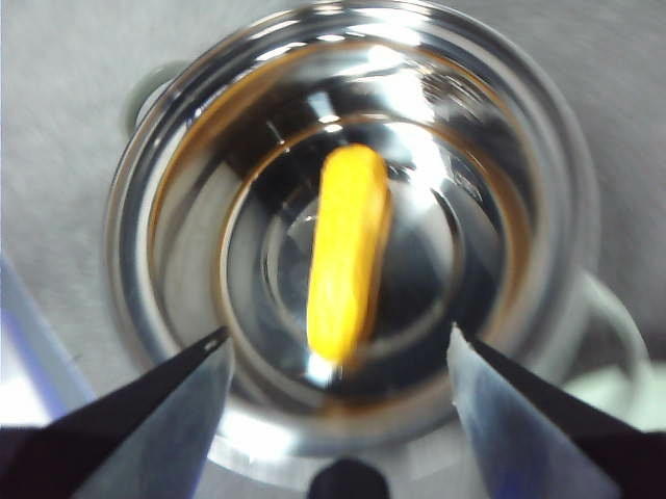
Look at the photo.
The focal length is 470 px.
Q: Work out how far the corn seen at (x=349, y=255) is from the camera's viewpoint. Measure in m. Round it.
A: It's 0.26 m away.
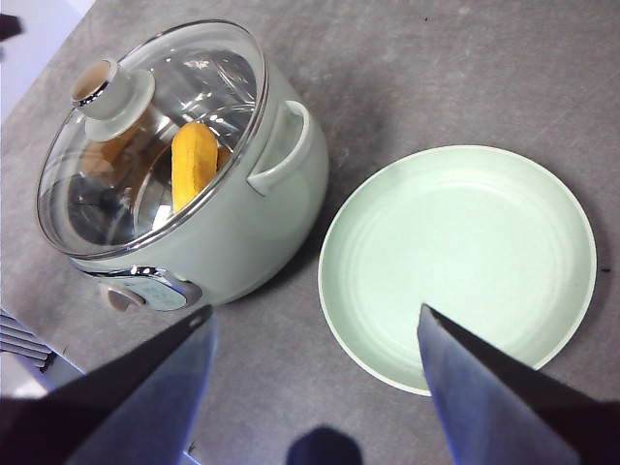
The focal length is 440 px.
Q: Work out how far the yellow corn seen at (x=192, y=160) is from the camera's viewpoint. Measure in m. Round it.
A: It's 0.41 m away.
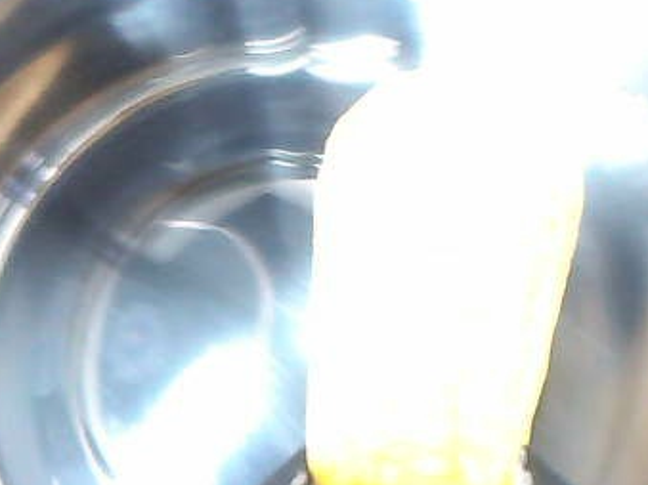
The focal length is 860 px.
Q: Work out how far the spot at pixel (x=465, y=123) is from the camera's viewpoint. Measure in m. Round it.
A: It's 0.11 m away.
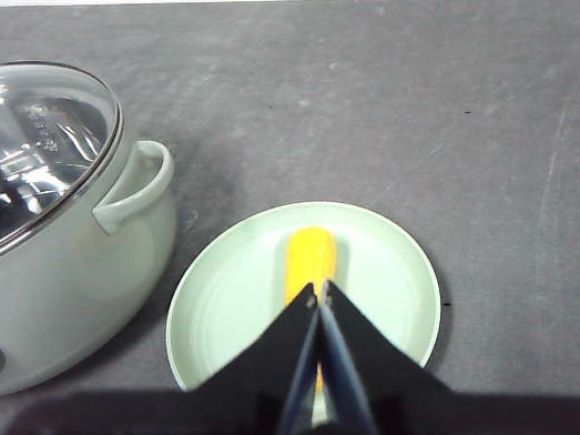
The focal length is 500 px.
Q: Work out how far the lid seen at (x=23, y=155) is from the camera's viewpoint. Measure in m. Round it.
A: It's 0.46 m away.
